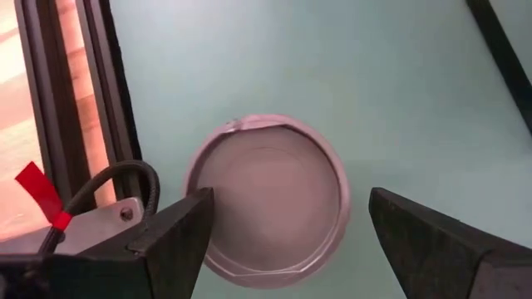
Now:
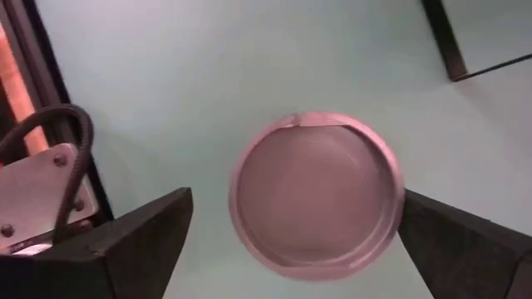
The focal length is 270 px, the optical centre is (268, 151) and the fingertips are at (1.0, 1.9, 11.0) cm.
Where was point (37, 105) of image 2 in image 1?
[112, 160]
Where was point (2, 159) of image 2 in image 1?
[71, 211]
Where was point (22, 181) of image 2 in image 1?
[88, 232]
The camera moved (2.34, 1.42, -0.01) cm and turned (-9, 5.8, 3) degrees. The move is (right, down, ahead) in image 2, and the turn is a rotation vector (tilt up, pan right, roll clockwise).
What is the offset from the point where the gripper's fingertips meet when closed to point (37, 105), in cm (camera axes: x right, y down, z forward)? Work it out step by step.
In image 1: (112, 160)
Lens distortion: small
Without the rotation = (112, 160) rotated by (9, -5.8, -3) degrees = (72, 126)
Shift in x = 72 - 37 = 35 px
Pixels from centre = 72 - 268 = -196 px
Depth = (focal length × move right - pixels from centre × move ahead) / shift = (270 × 2.34 - (-196) × (-0.01)) / 35 = (631.8 - 1.96) / 35 = 629.84 / 35 = 18.0 cm
Right of the camera ≈ -15.6 cm
Down from the camera ≈ -3.2 cm
Offset = (right, down, depth) - fingertips = (-15.6, -3.2, 18.0) - (1.0, 1.9, 11.0) = (-16.6, -5.1, 7.0) cm
Between the fingers? no
